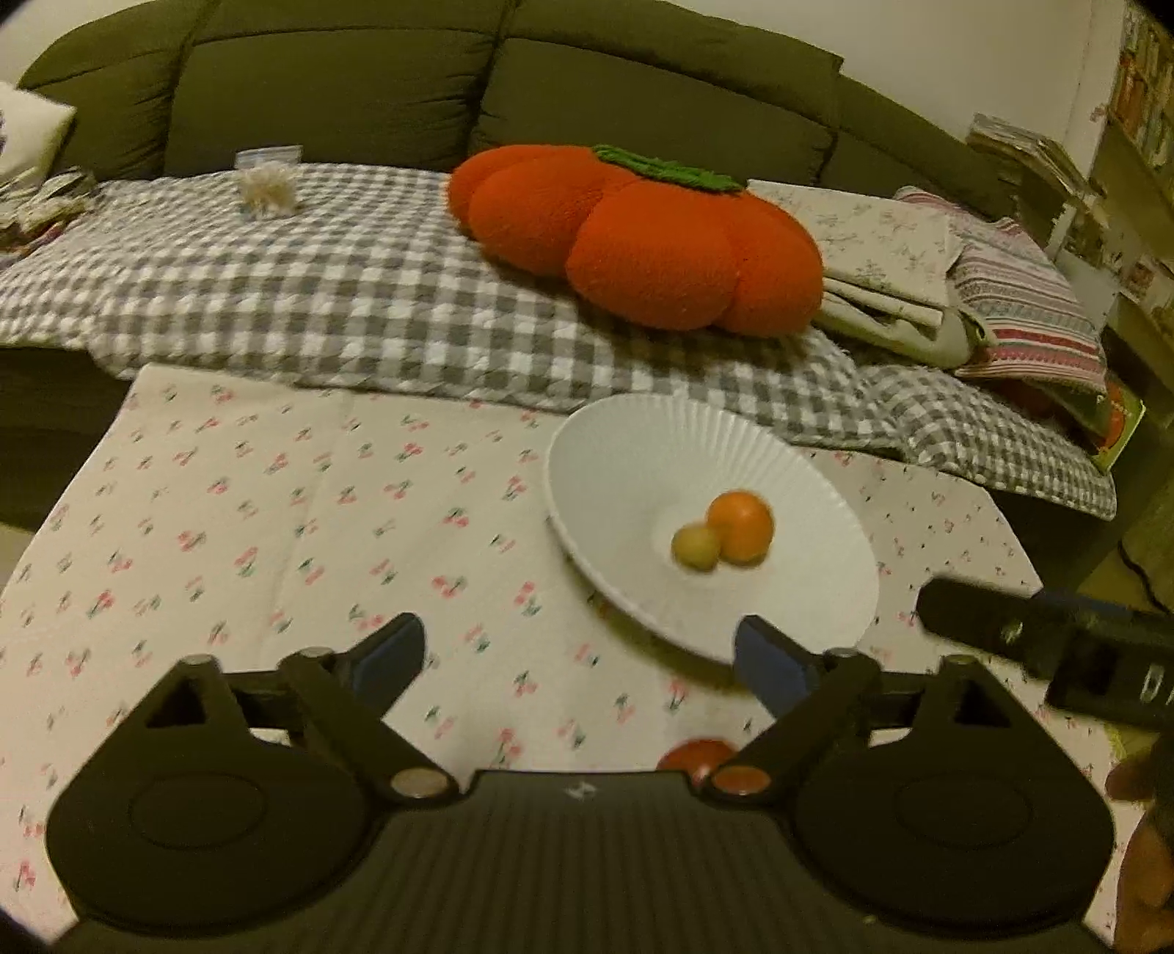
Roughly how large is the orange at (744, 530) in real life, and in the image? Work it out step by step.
Actual span ≈ 4.6 cm
Endpoints: (727, 492), (758, 560)
Apparent span = √((758 − 727)² + (560 − 492)²) = 75 px
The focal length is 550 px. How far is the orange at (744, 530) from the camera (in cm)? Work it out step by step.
Distance from the camera = focal length × actual span ÷ apparent span = 550 × 4.6 ÷ 75 = 33.7 cm
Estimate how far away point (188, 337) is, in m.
0.332
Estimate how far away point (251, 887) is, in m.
0.036
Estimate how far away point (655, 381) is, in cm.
41.6
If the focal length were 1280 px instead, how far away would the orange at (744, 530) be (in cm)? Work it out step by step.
Distance from the camera = focal length × actual span ÷ apparent span = 1280 × 4.6 ÷ 75 = 78.5 cm
